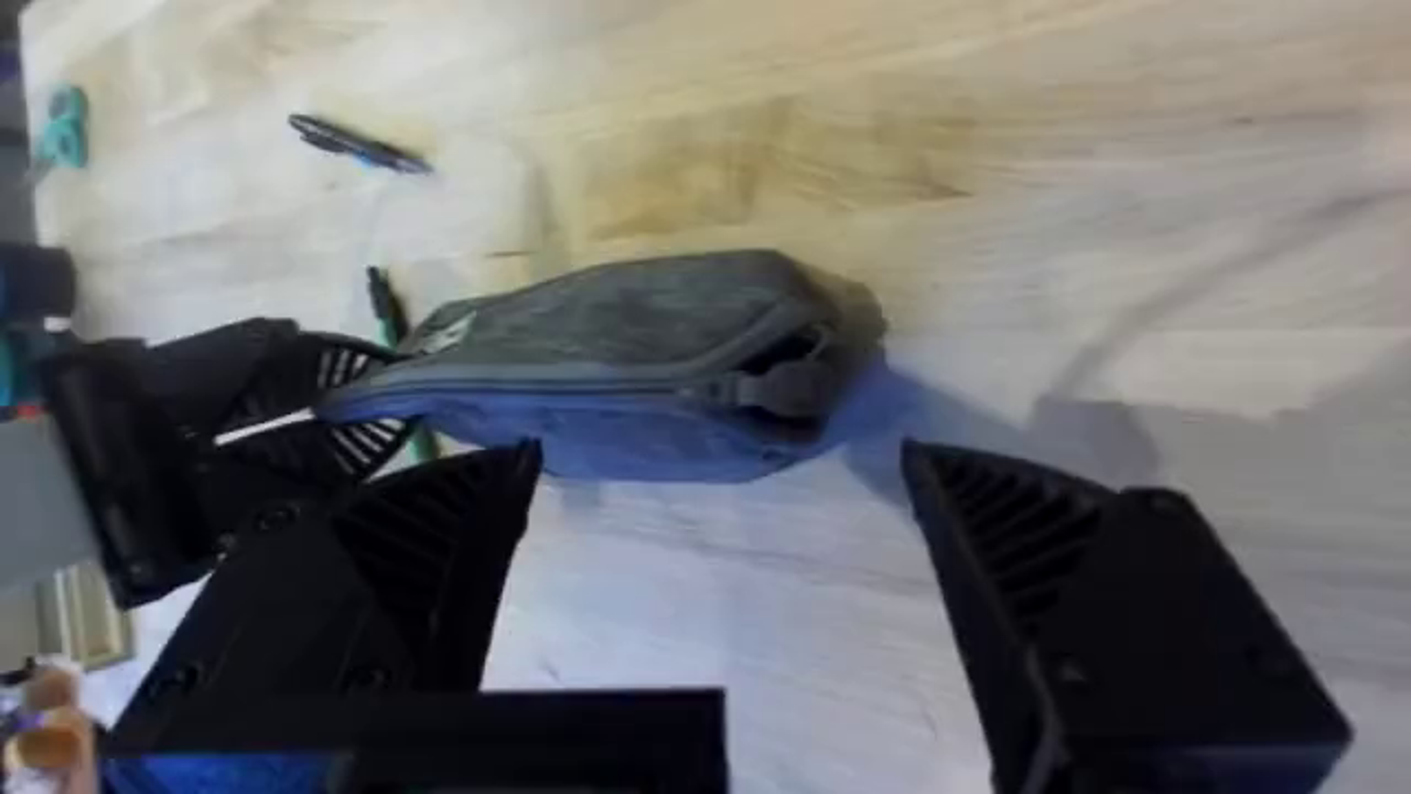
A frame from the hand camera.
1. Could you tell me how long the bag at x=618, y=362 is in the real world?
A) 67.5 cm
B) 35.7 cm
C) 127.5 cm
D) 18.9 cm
D)
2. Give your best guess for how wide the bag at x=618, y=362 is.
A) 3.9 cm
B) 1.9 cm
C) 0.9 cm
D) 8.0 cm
D)
